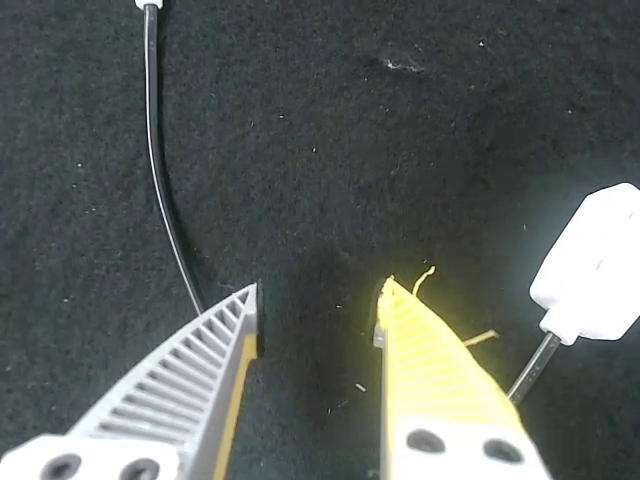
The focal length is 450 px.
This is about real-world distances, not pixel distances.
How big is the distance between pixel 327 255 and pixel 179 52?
0.314 feet

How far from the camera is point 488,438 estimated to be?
0.240 feet

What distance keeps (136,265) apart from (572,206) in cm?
15.9

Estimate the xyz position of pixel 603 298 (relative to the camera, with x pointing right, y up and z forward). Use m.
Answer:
(0.095, -0.021, 0.148)

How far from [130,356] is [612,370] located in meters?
0.164

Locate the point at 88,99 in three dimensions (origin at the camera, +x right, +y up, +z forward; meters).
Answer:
(-0.081, 0.049, 0.168)

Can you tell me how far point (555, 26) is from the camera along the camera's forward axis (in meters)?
0.187

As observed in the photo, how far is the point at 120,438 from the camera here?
0.242 feet

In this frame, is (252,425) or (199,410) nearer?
(199,410)

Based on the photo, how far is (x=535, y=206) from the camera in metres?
0.169

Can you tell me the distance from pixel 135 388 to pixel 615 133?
0.190 meters

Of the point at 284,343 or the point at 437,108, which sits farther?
the point at 437,108

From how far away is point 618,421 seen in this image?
15.4cm

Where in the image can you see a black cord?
(159,180)

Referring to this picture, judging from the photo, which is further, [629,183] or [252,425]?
[629,183]

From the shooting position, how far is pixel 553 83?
18.1 cm

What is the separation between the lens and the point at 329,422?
14.9 centimetres

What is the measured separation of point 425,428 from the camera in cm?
7.5
